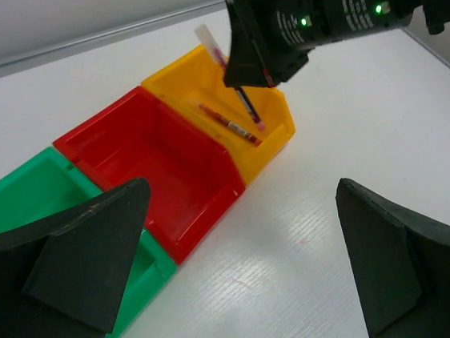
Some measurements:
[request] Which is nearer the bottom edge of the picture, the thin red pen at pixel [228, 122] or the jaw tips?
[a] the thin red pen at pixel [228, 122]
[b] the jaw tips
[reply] b
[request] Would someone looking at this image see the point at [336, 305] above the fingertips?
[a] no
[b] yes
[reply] a
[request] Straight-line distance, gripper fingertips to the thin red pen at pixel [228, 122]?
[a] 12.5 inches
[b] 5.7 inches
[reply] a
